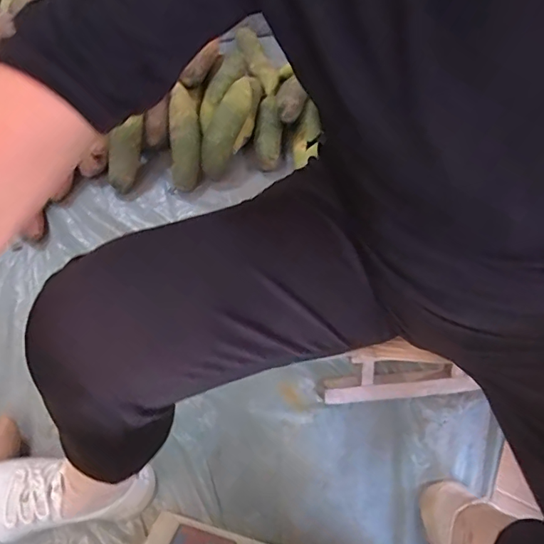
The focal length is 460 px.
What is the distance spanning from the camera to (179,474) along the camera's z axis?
0.641m

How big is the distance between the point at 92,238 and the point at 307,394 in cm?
47.0

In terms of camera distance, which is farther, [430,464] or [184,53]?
[430,464]

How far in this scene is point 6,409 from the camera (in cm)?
68.5

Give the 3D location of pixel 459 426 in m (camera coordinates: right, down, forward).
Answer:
(0.279, 0.230, 0.686)

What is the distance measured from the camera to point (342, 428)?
26.80 inches

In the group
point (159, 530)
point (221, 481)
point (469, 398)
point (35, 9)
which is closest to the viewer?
point (35, 9)

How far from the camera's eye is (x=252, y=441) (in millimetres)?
666

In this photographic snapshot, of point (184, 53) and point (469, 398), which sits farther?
point (469, 398)

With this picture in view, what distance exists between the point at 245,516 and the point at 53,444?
0.962 feet

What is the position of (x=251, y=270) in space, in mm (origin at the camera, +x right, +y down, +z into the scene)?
(-15, -1, 348)

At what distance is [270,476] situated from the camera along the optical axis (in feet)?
2.109

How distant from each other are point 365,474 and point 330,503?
6.4 cm

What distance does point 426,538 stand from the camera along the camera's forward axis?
0.615 metres

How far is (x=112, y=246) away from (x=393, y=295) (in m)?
0.241

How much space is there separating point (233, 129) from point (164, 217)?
0.695 ft

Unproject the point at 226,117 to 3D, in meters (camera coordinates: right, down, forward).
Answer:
(-0.085, -0.290, 0.869)

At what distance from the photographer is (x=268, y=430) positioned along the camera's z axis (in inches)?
26.53

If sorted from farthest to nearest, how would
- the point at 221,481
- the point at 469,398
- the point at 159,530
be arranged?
the point at 469,398
the point at 221,481
the point at 159,530

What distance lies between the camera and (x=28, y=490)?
1.773 ft

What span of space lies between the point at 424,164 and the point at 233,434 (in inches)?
20.38

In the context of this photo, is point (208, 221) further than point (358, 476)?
No

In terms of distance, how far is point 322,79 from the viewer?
28.4cm
